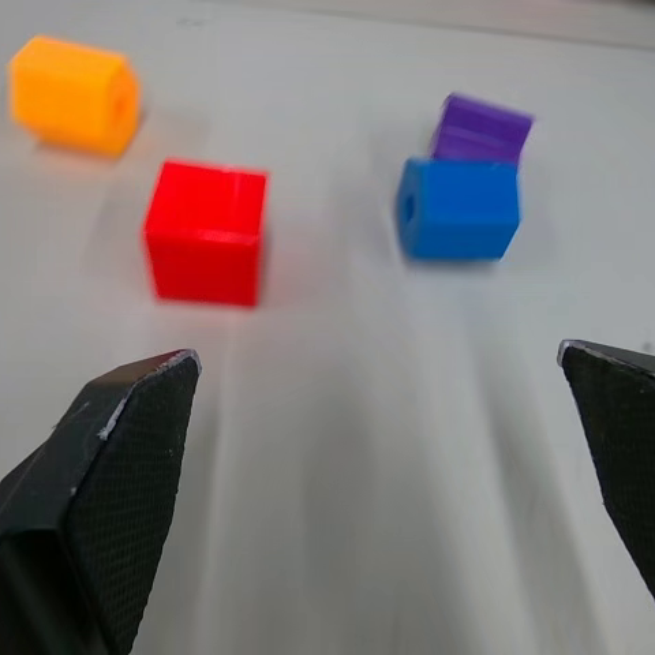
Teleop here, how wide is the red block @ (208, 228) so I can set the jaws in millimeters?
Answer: 29
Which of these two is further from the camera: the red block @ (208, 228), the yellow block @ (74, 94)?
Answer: yellow block
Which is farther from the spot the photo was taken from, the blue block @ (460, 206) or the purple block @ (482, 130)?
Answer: purple block
